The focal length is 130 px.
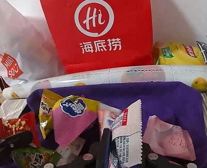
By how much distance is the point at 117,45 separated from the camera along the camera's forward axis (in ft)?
0.850

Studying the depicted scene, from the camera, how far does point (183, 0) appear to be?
25.0 centimetres

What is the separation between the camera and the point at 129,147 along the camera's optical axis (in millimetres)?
79

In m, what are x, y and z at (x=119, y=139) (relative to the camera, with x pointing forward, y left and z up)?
(0.091, -0.012, -0.042)

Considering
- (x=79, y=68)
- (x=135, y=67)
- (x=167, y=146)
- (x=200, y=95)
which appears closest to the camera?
(x=167, y=146)

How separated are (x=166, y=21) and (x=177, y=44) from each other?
7.8 centimetres

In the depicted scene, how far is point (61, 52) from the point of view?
1.005ft

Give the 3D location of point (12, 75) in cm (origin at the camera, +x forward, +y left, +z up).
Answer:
(33.6, 29.5, 3.6)

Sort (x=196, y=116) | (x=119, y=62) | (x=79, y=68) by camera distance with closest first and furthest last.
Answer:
(x=196, y=116)
(x=119, y=62)
(x=79, y=68)

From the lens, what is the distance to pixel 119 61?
280 mm

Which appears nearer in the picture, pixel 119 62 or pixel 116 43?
pixel 116 43

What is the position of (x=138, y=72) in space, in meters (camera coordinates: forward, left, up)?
(0.237, -0.065, 0.022)

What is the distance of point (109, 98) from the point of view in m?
0.246

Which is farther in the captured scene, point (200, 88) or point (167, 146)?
point (200, 88)

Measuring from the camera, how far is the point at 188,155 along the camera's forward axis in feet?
0.349

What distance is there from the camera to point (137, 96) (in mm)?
230

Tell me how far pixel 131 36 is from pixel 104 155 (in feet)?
0.730

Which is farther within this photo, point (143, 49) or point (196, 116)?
point (143, 49)

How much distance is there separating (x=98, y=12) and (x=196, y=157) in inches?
11.10

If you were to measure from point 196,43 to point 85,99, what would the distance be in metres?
0.353

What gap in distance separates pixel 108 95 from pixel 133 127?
15.8 centimetres

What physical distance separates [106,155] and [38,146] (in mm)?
132

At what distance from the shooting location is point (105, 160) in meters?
0.073
